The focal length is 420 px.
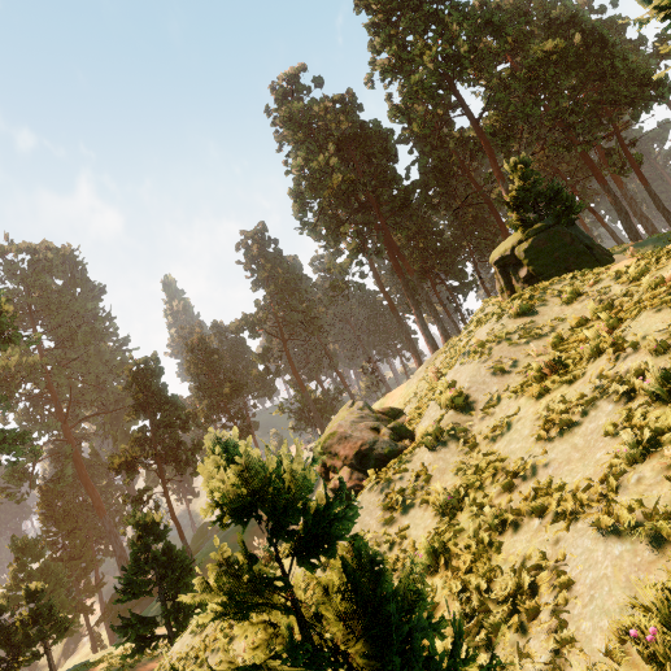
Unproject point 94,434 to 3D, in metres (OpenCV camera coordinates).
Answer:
(-42.10, 16.88, 71.86)

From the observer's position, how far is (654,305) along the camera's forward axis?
8.33 m

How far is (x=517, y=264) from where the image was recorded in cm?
1908

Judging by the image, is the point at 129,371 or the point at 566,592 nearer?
the point at 566,592

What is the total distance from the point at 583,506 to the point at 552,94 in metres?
43.6

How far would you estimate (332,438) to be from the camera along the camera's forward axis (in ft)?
45.0

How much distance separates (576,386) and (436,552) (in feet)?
14.2

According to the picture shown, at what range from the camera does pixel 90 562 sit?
5745cm

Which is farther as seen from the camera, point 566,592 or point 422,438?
point 422,438

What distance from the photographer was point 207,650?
10.6 metres

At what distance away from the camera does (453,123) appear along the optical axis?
4532 cm

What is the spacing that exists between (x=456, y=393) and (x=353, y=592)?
32.4 ft

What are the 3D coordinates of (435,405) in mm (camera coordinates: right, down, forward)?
(3255, 2236, 13998)

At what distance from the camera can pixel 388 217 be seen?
42877 millimetres

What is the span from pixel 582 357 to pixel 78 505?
74.3m

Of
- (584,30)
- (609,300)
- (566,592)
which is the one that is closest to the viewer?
(566,592)

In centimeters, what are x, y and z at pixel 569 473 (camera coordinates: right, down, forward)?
(380, 221, 715)

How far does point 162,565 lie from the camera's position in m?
22.0

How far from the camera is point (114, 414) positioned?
68922 mm

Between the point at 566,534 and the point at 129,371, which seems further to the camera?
the point at 129,371

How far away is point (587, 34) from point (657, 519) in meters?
47.2

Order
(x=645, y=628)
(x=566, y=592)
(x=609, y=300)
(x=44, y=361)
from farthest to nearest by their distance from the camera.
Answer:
1. (x=44, y=361)
2. (x=609, y=300)
3. (x=566, y=592)
4. (x=645, y=628)

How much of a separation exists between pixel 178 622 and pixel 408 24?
40.2m
